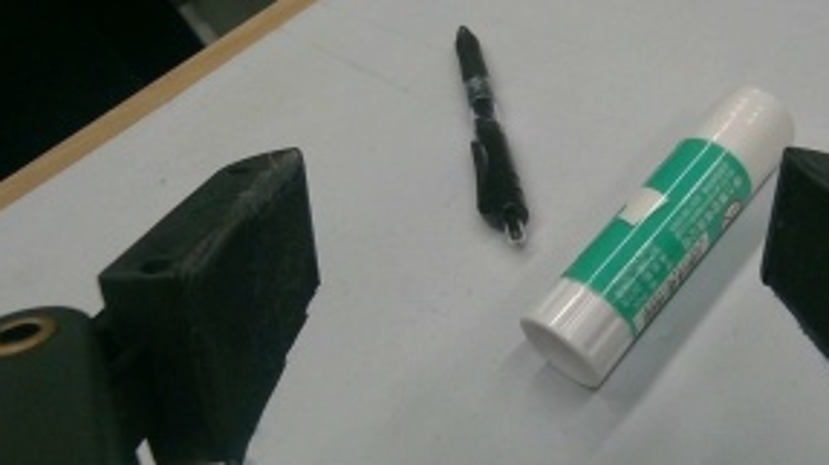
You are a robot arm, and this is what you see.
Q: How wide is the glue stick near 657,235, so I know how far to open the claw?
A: 2.5 cm wide.
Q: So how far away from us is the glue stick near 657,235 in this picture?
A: The glue stick near 657,235 sits about 16.1 cm away.
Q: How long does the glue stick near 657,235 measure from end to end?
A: Approximately 9.8 cm.
